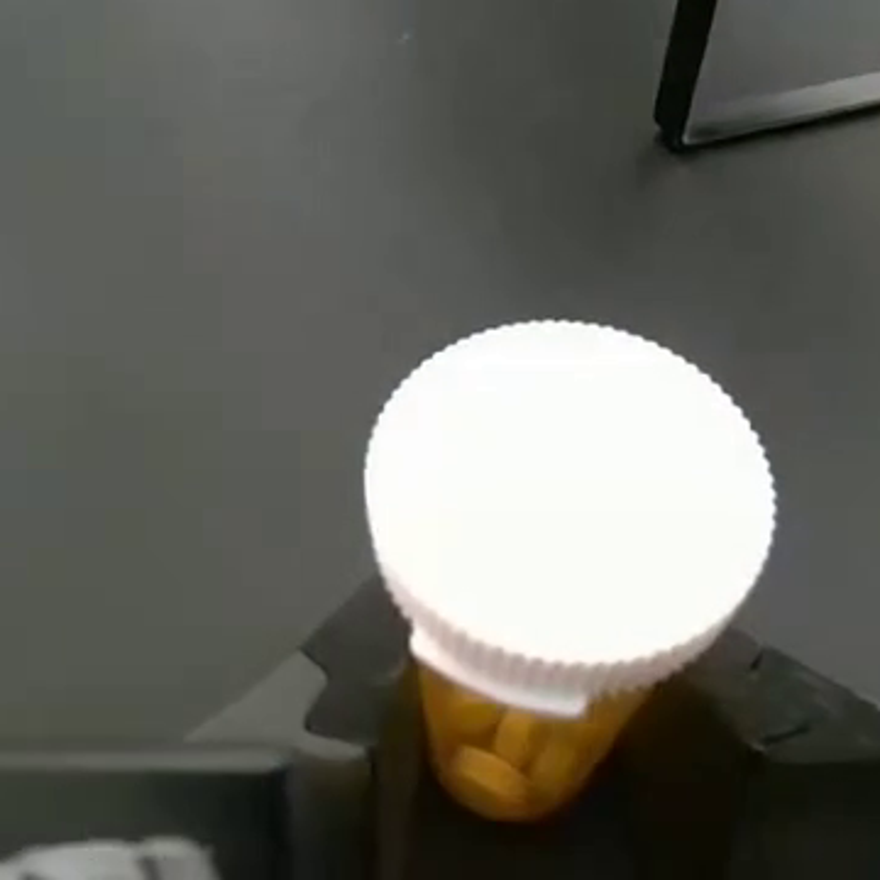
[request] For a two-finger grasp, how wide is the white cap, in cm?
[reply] 2.8
